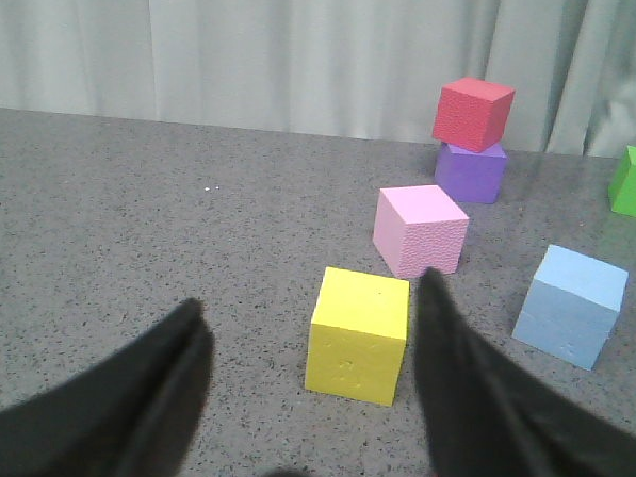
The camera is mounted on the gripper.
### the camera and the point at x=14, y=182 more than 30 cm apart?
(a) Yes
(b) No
a

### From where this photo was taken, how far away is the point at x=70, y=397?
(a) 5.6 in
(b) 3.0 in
b

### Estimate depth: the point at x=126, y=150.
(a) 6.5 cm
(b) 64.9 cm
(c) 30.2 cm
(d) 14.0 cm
b

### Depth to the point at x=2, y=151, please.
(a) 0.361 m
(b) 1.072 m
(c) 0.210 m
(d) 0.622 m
d

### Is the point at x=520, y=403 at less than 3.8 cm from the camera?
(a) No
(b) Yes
a

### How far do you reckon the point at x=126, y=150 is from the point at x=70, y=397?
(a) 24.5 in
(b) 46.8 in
a

